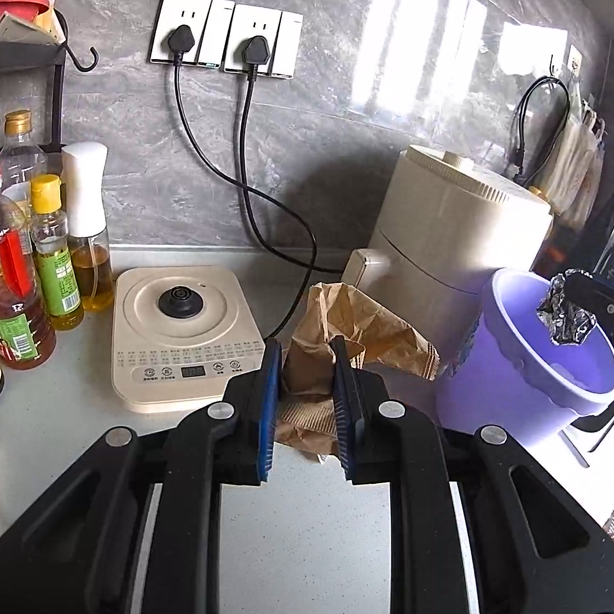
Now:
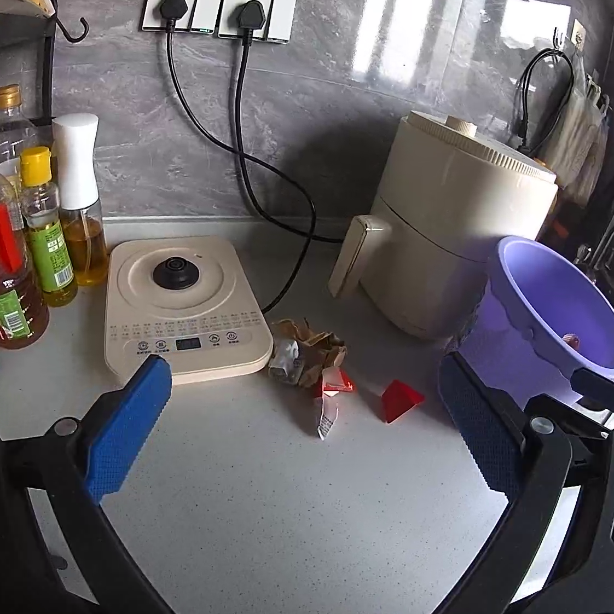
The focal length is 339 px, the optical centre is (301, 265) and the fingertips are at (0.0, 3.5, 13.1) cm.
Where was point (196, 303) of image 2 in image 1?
[200, 332]
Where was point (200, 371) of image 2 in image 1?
[204, 398]
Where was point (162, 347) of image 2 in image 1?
[168, 374]
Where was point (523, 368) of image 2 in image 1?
[514, 396]
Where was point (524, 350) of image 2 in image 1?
[515, 379]
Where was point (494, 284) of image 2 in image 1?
[487, 316]
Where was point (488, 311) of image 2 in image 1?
[481, 342]
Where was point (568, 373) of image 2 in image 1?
[558, 399]
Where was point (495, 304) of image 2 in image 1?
[487, 335]
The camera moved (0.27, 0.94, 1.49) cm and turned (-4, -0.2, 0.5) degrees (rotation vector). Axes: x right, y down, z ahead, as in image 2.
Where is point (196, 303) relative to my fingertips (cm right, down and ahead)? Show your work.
Same point in image 1: (200, 332)
Lens distortion: small
Corrected for the turn = (200, 332) rotated by (4, 0.2, -0.5) degrees = (203, 309)
Parallax in x = 203 - 196 = 7 px, too small to triangulate
Depth by eye ≈ 36.4 cm
Right of the camera ≈ -11.7 cm
Down from the camera ≈ 4.2 cm
Offset = (right, down, depth) - fingertips = (-11.7, 4.2, 36.4) - (0.0, 3.5, 13.1) = (-11.7, 0.7, 23.3) cm
Is that point where the fingertips would close? no
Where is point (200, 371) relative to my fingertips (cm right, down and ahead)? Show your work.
Same point in image 1: (204, 398)
Lens distortion: too large to triangulate
Depth by eye ≈ 29.5 cm
Right of the camera ≈ -9.5 cm
Down from the camera ≈ 9.9 cm
Offset = (right, down, depth) - fingertips = (-9.5, 9.9, 29.5) - (0.0, 3.5, 13.1) = (-9.5, 6.4, 16.4) cm
Is that point where the fingertips would close? no
